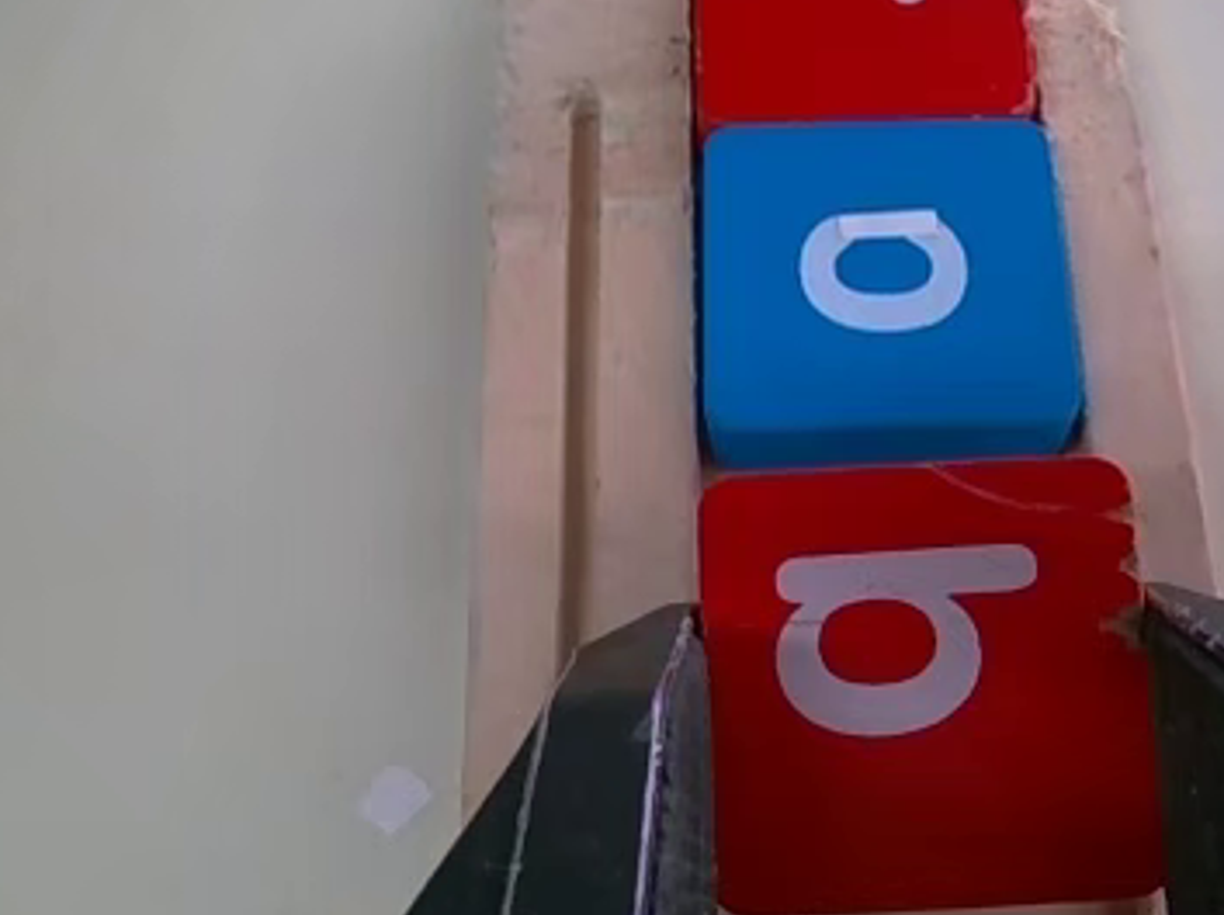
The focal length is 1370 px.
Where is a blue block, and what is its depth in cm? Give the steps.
Position in the image: (889, 320)
Edges: (702, 298), (1069, 286)
Size in pixels = √((1069 − 702)² + (298 − 286)²) = 367 px
Real size ≈ 3.1 cm
Distance from the camera = focal length × real size / size in pixels = 1370 × 3.1 / 367 = 11.6 cm
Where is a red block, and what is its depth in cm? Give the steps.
Position in the image: (934, 719)
Edges: (915, 465), (942, 908)
Size in pixels = √((942 − 915)² + (908 − 465)²) = 444 px
Real size ≈ 3.1 cm
Distance from the camera = focal length × real size / size in pixels = 1370 × 3.1 / 444 = 9.6 cm
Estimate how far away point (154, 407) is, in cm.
12.1
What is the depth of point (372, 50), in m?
0.136
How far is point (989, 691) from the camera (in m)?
0.092
